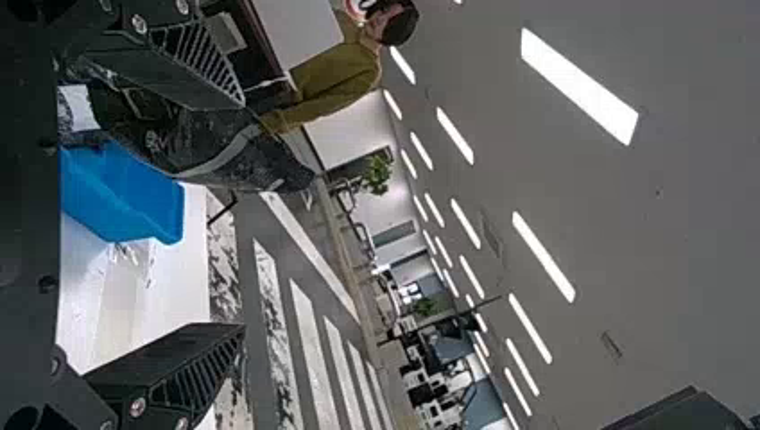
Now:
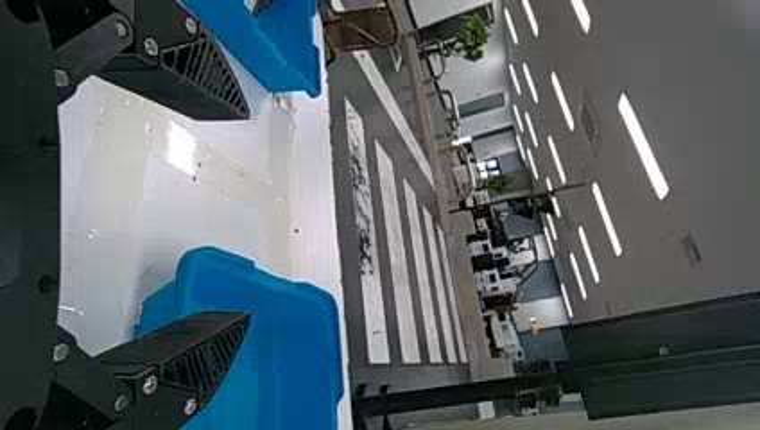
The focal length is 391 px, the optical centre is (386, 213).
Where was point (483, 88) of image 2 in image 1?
[393, 218]
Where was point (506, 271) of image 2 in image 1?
[446, 400]
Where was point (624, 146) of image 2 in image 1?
[527, 256]
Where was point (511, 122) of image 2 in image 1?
[424, 246]
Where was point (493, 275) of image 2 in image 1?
[434, 407]
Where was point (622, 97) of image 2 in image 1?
[515, 214]
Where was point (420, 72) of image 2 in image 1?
[332, 208]
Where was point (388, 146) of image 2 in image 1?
[305, 284]
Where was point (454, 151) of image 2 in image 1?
[374, 280]
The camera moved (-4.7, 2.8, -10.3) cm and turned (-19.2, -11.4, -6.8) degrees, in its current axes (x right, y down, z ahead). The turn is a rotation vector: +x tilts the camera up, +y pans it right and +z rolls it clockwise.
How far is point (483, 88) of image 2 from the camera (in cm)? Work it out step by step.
Match in image 1: (393, 218)
Lens distortion: small
Without the rotation = (393, 218) rotated by (19.2, 11.4, 6.8) degrees = (483, 87)
Shift in y = 87 - 88 = -1 px, too small to triangulate
Depth ≈ 779.8 cm
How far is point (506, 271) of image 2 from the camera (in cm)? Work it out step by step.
Match in image 1: (446, 400)
Lens distortion: small
Without the rotation = (446, 400) rotated by (19.2, 11.4, 6.8) degrees = (505, 271)
Shift in x = 505 - 506 = -1 px, too small to triangulate
Depth ≈ 959.9 cm
